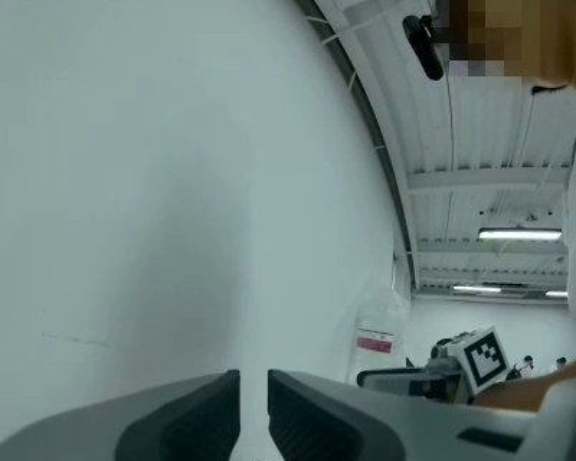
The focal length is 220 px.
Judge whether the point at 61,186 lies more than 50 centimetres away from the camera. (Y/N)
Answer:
N
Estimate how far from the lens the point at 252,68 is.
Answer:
60.3 centimetres
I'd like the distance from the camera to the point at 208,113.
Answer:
45.0 centimetres
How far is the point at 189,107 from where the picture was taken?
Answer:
40.9 centimetres
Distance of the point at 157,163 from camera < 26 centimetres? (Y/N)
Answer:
N
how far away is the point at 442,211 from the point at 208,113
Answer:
324.4 centimetres
